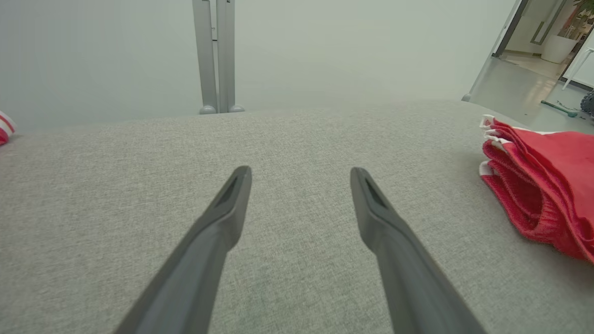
Prompt: Estimate the distance between the camera and the garment at (560, 190). Measure in inches. No need to be exact. Return JSON.
Response: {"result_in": 7}

Prompt: Distance from the point at (34, 74) to the garment at (560, 190), in inches? No need to be exact. Return JSON.
Response: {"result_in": 30}

Prompt: The point at (525, 51) further away than the point at (27, 321)? Return JSON.
Response: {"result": true}

Prompt: Depth estimate for the point at (34, 74), please. Measure in inches. No need to be exact. Return JSON.
Response: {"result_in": 17}

Prompt: the point at (281, 322) further than 2.4 inches from cam
Return JSON.
Response: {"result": true}

Prompt: Depth difference? the point at (174, 25) vs. the point at (357, 266). Measure in inches. No need to be exact. Return JSON.
Response: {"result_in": 12}

Prompt: Estimate the distance between the camera and the point at (381, 92). Measure in inches. No need to be exact. Return JSON.
Response: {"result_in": 31}

